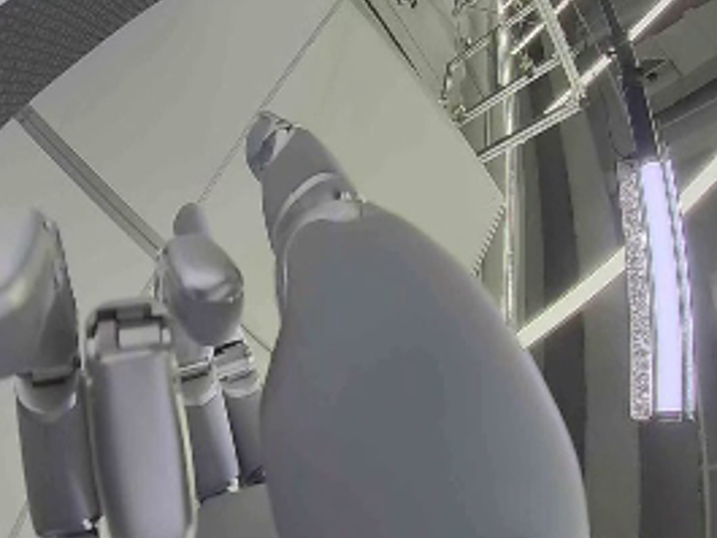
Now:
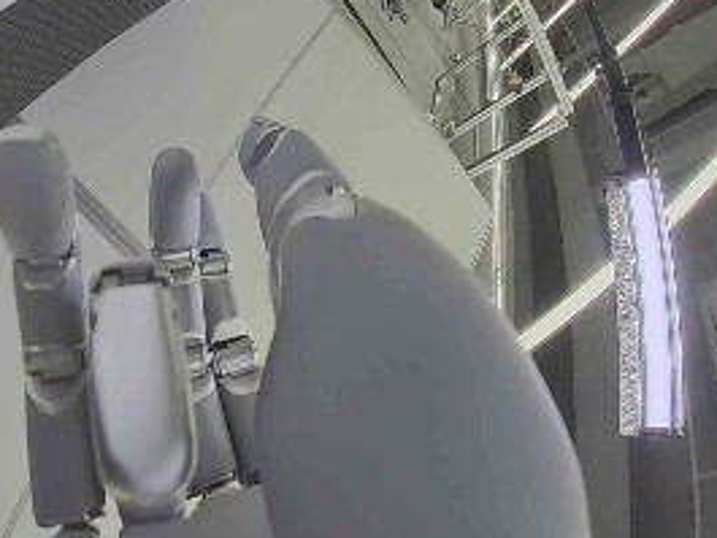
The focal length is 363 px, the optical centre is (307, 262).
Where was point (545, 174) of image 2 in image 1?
[557, 158]
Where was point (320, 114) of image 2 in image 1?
[331, 98]
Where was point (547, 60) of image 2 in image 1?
[559, 44]
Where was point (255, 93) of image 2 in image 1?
[267, 78]
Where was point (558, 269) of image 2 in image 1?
[570, 254]
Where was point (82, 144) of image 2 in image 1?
[93, 131]
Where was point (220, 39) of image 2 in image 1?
[230, 24]
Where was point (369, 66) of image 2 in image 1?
[379, 50]
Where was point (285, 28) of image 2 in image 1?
[295, 12]
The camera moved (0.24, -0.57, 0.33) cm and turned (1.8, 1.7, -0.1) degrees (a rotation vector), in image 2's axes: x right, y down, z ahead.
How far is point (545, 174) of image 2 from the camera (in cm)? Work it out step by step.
In image 1: (557, 158)
Lens distortion: too large to triangulate
Estimated depth ≈ 250.2 cm
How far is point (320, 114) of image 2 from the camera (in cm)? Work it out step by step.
In image 1: (331, 98)
Lens distortion: too large to triangulate
Estimated depth ≈ 118.0 cm
